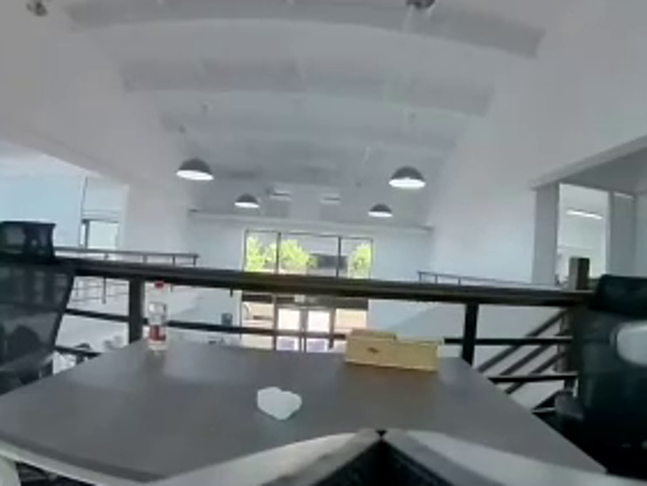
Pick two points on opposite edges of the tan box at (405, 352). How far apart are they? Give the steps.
Actual span ≈ 30.7 cm
Endpoints: (347, 345), (438, 357)
Apparent span = √((438 − 347)² + (357 − 345)²) = 92 px
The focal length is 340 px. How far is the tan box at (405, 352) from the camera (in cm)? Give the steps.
Depth = focal length × actual span ÷ apparent span = 340 × 30.7 ÷ 92 = 113.5 cm
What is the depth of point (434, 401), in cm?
84.3
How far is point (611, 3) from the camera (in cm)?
221.0
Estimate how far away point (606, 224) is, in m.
4.324
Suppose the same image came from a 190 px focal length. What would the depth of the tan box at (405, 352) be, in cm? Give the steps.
Depth = focal length × actual span ÷ apparent span = 190 × 30.7 ÷ 92 = 63.4 cm
